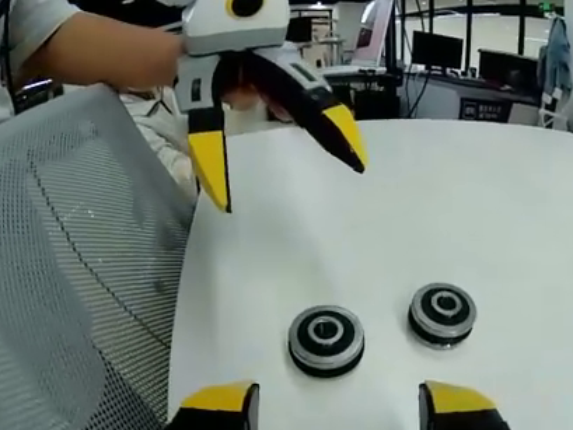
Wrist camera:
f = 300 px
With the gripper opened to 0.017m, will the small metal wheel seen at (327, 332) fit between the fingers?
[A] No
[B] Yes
A

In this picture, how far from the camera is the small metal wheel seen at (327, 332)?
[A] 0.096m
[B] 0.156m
B

